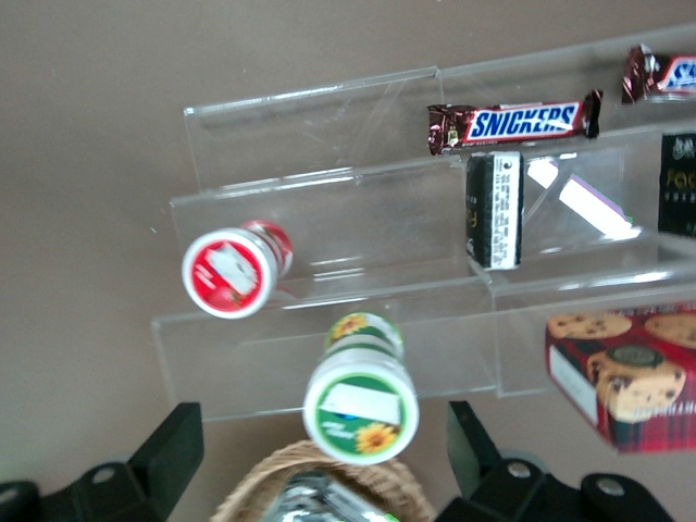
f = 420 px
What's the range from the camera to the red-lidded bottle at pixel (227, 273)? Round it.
about 0.25 metres

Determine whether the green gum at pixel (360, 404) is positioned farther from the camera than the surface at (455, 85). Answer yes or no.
no

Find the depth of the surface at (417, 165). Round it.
about 0.40 metres

